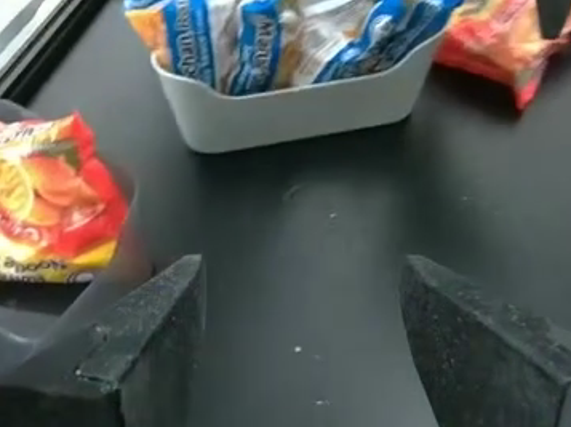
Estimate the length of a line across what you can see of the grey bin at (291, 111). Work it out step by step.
True size ~ 17.3 cm
Opposite edges: (170, 105), (422, 83)
Size in pixels = sqrt((422 - 170)**2 + (105 - 83)**2) = 253 px
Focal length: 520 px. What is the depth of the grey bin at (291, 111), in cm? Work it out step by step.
Depth = focal length * true size / size in pixels = 520 * 17.3 / 253 = 35.6 cm
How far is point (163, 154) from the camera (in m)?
0.383
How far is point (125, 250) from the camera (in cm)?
27.8
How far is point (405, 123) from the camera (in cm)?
38.6
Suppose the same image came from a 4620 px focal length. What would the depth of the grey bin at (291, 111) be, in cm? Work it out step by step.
Depth = focal length * true size / size in pixels = 4620 * 17.3 / 253 = 315.9 cm
